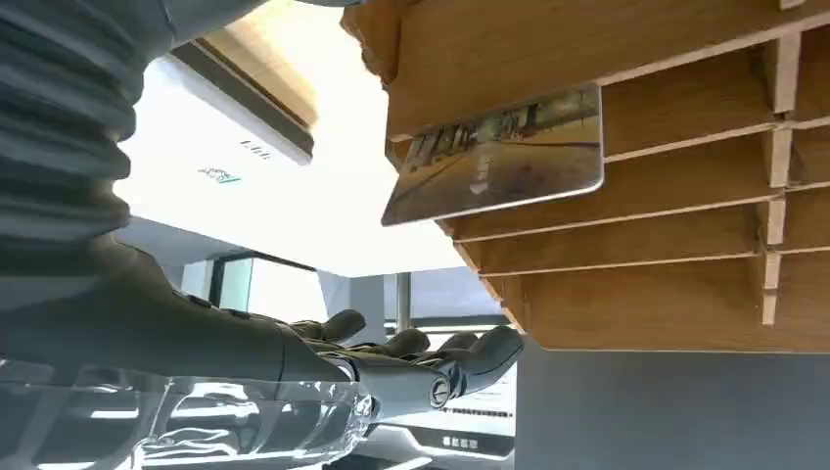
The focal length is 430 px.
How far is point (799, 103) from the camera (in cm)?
10.3
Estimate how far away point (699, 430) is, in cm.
26.9
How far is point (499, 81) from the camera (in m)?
0.121
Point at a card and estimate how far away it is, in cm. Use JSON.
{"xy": [493, 157], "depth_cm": 10.9}
